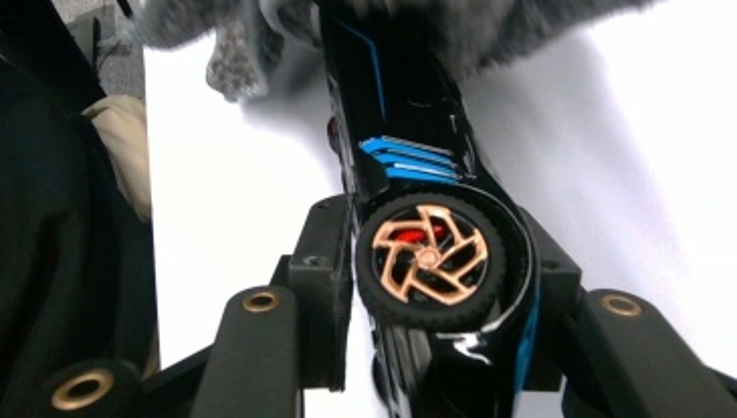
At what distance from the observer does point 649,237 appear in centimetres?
14.4

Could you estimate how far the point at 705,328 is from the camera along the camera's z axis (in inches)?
5.14

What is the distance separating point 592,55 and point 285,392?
183 millimetres

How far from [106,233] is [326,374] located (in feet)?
0.747

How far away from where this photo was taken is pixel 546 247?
0.079m

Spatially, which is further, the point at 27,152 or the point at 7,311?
the point at 27,152

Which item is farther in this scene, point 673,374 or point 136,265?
point 136,265

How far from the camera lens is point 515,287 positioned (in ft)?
0.238

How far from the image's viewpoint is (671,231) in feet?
0.472

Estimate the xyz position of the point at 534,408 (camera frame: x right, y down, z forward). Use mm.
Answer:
(50, 60, 133)

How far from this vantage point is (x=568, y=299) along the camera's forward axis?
0.073m

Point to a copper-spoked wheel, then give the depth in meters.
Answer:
[425,257], 0.075 meters

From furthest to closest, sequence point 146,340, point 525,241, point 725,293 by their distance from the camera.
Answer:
point 146,340
point 725,293
point 525,241

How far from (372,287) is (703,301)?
0.119 m

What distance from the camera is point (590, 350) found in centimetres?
6.4

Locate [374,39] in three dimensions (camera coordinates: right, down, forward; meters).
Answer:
(0.002, -0.045, 0.116)

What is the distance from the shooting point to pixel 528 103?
17.3 centimetres

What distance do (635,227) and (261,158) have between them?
14.0cm
